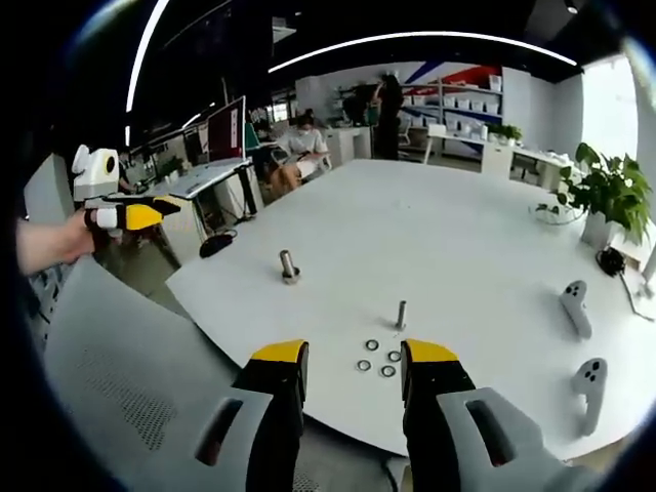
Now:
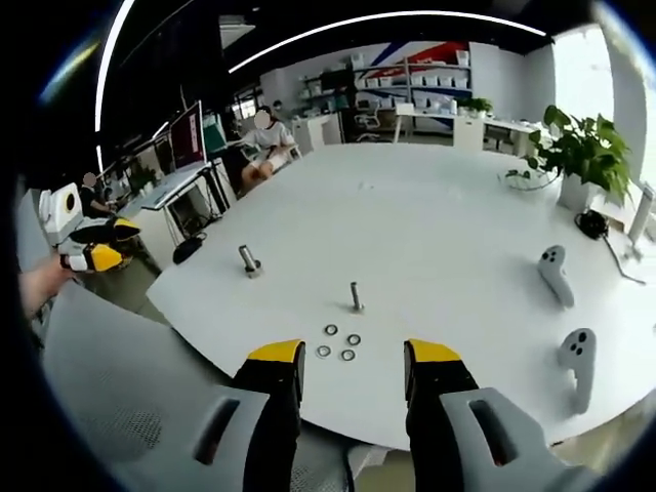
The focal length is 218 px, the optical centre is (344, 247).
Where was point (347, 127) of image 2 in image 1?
[378, 142]
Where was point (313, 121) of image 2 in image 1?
[344, 132]
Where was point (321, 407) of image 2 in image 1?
[355, 420]
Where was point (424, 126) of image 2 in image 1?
[453, 149]
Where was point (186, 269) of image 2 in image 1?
[213, 264]
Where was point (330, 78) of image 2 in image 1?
[364, 91]
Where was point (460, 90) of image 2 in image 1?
[491, 116]
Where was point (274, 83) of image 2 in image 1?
[307, 90]
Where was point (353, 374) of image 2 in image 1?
[391, 390]
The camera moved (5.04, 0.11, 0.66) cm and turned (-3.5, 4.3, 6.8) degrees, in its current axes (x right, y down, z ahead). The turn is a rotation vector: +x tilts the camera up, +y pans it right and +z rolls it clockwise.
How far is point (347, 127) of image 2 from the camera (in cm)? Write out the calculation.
In image 1: (378, 142)
Lens distortion: too large to triangulate
Depth ~ 400.6 cm
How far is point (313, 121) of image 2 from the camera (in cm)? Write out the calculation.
In image 1: (344, 132)
Lens distortion: too large to triangulate
Depth ~ 328.7 cm
